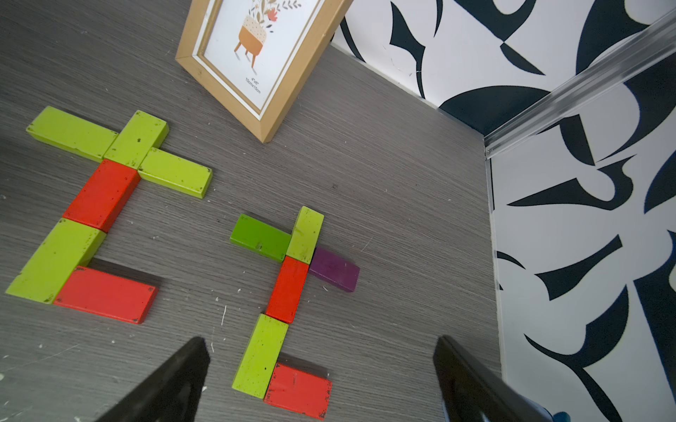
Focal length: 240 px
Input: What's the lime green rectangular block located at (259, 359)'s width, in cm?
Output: 2.9 centimetres
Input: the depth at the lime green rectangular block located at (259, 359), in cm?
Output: 21.6 centimetres
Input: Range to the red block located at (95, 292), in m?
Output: 0.192 metres
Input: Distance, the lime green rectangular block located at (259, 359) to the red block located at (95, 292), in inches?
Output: 5.7 inches
